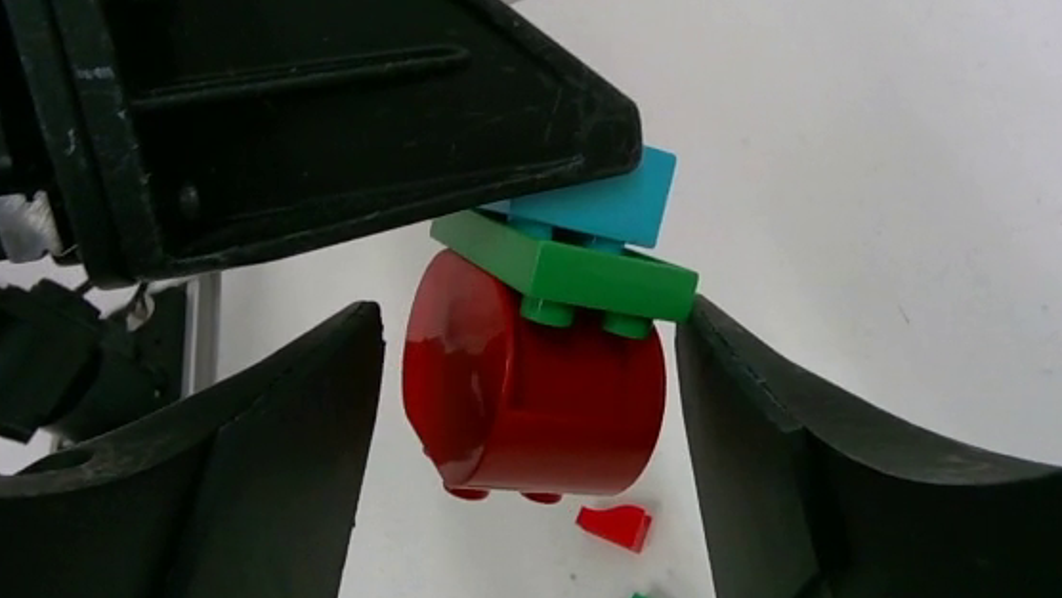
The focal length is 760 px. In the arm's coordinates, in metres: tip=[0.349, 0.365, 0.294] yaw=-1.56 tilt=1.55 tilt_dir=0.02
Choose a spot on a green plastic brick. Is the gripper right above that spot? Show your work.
Green plastic brick: at (635, 285)
Where the gripper would land: (529, 313)
Offset right in the image ≈ 0.023 m
Offset up in the image ≈ -0.006 m, after correcting for the viewing angle (in raw pixels, the point is above the landing spot)
Image right, in the arm's axes = (cos(yaw), sin(yaw)) = (cos(-1.56), sin(-1.56)) = (0.011, -1.000)
Image up, in the arm's axes = (-sin(yaw), cos(yaw)) = (1.000, 0.011)
Move = offset right × image right + offset up × image up = 0.023 × (0.011, -1.000) + (-0.006) × (1.000, 0.011) = (-0.006, -0.023) m
Target = tip + move = (0.349, 0.365) + (-0.006, -0.023) = (0.343, 0.342) m
Distance to move = √((-0.006)² + (-0.023)²) = 0.024 m
Lined up (within 0.02 m)? 0.024 ≥ 0.02, so no
